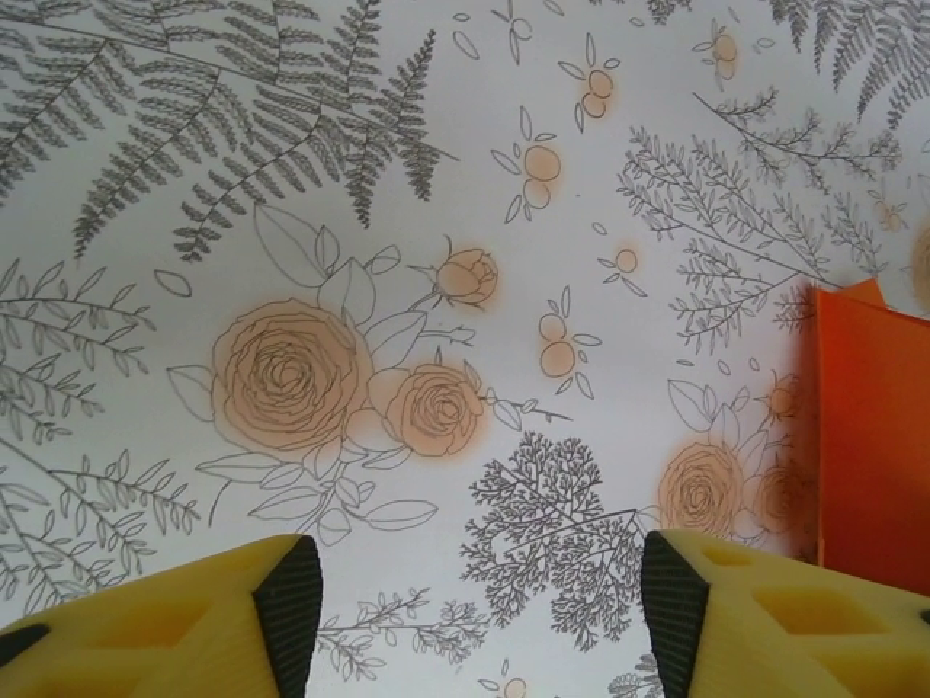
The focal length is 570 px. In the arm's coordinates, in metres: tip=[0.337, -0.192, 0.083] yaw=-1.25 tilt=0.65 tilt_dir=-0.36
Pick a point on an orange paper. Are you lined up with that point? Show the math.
Orange paper: at (874, 348)
Where the gripper would land, going straight down: (373, 484)
Offset right in the picture ≈ 0.193 m
Offset up in the picture ≈ 0.037 m
Picture right, in the arm's axes = (cos(yaw), sin(yaw)) = (cos(-1.25), sin(-1.25)) = (0.315, -0.949)
Picture up, in the arm's axes = (-sin(yaw), cos(yaw)) = (0.949, 0.315)
Move = offset right · picture right + offset up · picture up = 0.193 · (0.315, -0.949) + 0.037 · (0.949, 0.315) = (0.096, -0.172) m
Target = tip + move = (0.337, -0.192) + (0.096, -0.172) = (0.433, -0.364) m
Length of the move = √(0.096² + (-0.172)²) = 0.197 m
Lined up (within 0.02 m)? 0.197 ≥ 0.02, so no
